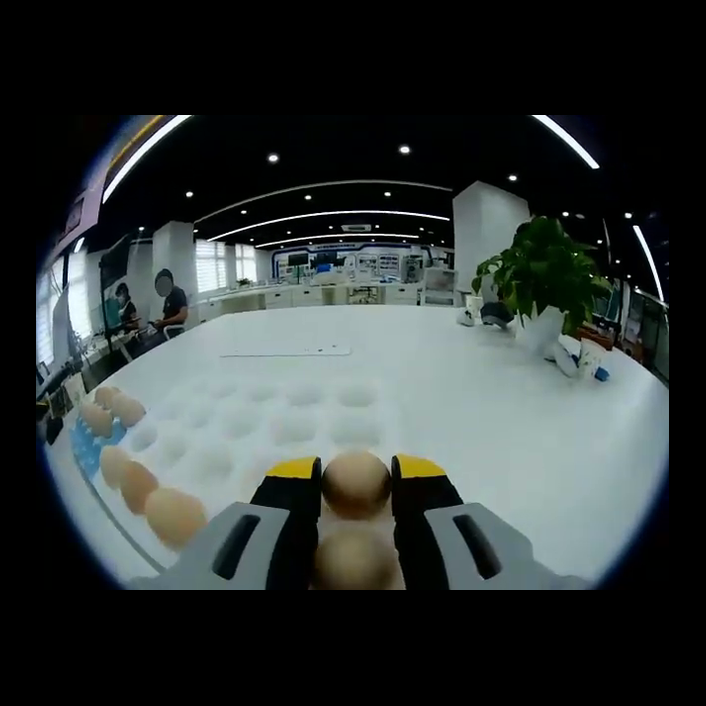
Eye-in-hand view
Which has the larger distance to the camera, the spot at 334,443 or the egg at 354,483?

the spot at 334,443

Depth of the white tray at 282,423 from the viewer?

165 mm

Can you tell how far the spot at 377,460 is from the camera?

101 mm

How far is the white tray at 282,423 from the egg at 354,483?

98 mm

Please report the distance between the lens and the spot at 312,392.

211 mm

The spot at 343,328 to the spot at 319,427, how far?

421 mm

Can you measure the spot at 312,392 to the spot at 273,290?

2715 mm

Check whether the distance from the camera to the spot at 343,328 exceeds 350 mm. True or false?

true

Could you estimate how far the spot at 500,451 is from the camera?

153 mm

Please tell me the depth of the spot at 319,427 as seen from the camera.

162 mm

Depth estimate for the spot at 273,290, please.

2522 mm

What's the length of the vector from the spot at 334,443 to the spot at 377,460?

53 mm

